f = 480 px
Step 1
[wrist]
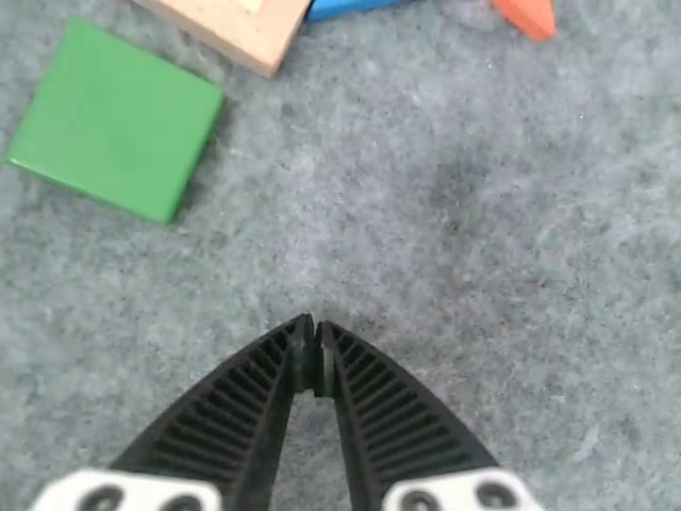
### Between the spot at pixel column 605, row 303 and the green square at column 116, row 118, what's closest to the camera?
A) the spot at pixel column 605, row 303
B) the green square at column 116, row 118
B

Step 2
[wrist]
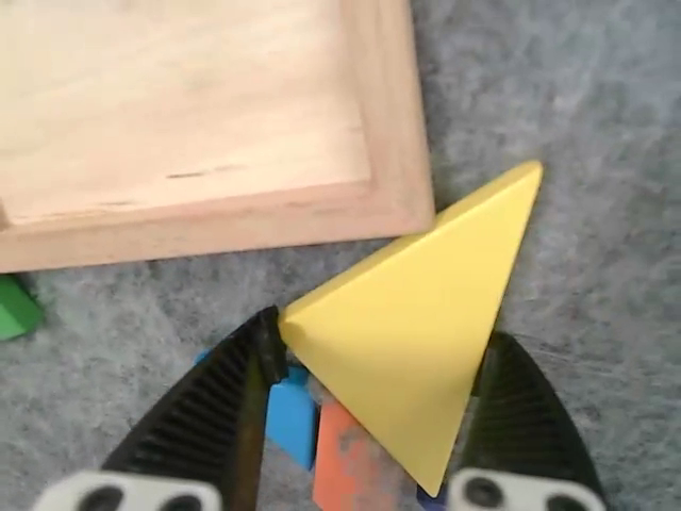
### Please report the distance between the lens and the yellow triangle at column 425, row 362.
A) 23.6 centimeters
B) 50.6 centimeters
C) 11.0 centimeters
C

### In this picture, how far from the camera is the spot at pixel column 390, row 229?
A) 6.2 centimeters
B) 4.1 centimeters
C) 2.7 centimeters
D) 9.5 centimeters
D

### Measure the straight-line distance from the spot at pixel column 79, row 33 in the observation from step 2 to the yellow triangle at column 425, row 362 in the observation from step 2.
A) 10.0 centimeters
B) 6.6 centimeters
A

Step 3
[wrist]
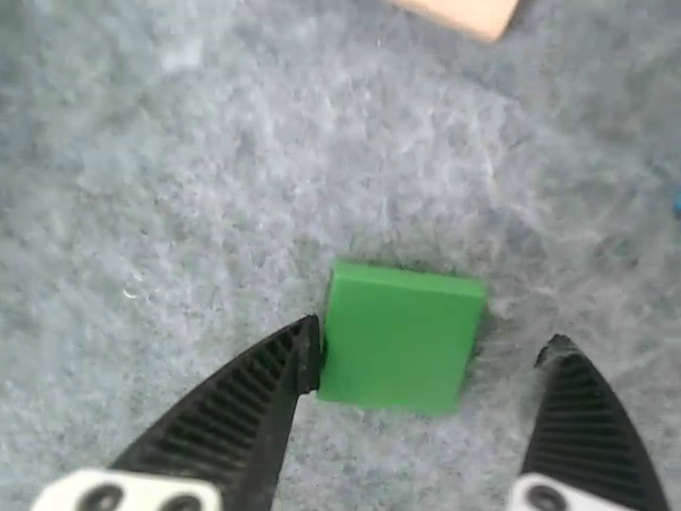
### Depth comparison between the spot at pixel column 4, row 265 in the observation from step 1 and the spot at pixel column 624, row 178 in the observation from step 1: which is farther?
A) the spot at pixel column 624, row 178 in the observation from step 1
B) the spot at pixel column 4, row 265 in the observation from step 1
A

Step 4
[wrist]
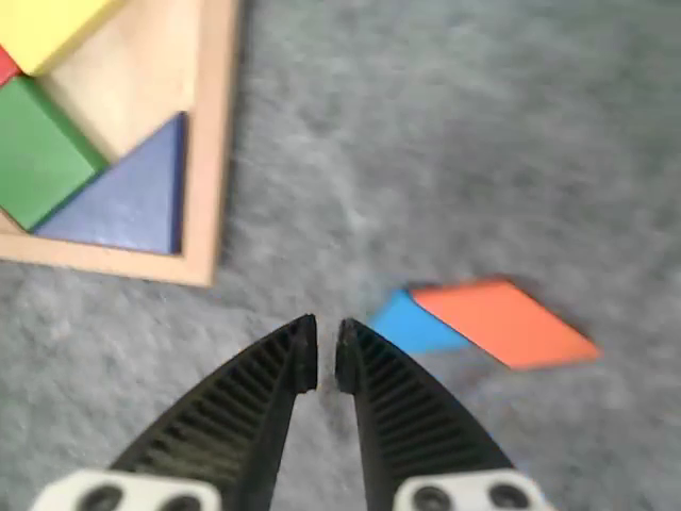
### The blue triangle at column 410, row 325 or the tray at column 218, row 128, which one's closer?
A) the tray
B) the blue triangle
A

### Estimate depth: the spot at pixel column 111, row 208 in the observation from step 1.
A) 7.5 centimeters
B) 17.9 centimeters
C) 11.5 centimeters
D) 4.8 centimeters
C

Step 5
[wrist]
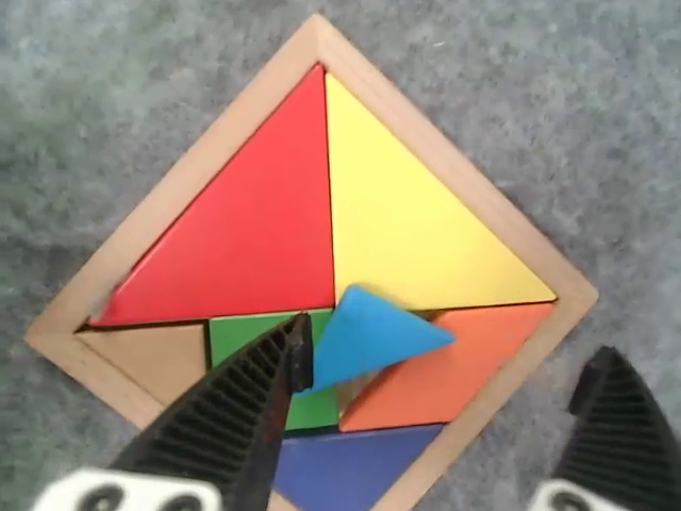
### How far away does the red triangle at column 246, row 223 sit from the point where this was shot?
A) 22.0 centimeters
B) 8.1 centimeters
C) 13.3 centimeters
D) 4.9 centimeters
C

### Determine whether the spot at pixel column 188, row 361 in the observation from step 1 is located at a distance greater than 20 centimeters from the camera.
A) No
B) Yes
A

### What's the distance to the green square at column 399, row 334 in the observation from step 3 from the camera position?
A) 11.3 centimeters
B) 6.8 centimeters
A

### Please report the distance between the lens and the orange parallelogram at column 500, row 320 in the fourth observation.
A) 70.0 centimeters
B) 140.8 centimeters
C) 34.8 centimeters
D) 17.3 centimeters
D

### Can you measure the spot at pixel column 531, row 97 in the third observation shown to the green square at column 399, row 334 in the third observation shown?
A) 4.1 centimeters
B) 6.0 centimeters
B

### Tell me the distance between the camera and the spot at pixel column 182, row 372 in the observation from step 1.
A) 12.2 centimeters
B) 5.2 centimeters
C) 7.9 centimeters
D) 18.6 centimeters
A

